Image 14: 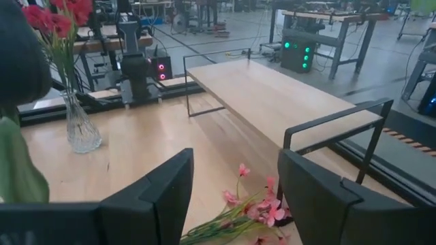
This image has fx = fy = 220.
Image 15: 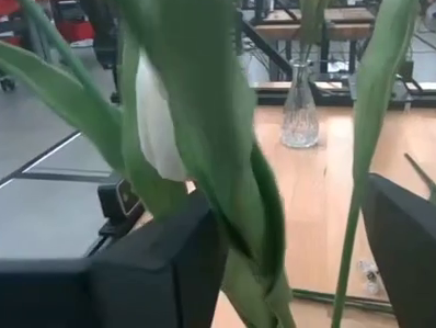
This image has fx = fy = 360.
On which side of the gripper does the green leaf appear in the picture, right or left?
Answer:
left
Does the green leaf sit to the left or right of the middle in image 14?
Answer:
left
